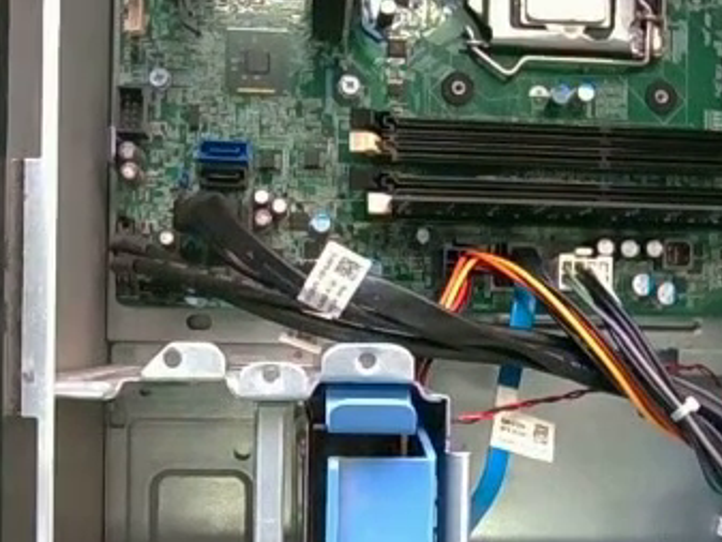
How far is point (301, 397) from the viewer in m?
0.157

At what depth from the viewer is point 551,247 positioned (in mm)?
301

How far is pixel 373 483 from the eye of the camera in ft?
0.519

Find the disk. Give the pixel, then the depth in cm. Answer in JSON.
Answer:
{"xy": [380, 521], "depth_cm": 15.8}

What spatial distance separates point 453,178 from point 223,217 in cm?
9.0

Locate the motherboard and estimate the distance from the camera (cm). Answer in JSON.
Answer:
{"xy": [528, 39], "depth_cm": 30.9}

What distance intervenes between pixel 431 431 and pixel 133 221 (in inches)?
6.24

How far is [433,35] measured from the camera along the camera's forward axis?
1.019ft

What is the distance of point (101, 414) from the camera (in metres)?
0.301

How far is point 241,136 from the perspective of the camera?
0.988ft

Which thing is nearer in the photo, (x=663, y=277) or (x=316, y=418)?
(x=316, y=418)

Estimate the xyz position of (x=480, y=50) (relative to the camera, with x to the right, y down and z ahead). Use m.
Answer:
(0.042, -0.077, 0.308)

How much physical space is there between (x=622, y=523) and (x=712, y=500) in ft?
0.123

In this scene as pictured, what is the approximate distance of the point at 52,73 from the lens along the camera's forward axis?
149mm

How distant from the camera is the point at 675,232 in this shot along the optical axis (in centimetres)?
31.0

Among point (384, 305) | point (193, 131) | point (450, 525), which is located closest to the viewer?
point (450, 525)

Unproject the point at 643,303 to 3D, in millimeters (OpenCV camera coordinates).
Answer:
(103, 12, 310)

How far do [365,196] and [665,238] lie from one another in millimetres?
109

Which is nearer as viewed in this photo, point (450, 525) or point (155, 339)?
point (450, 525)
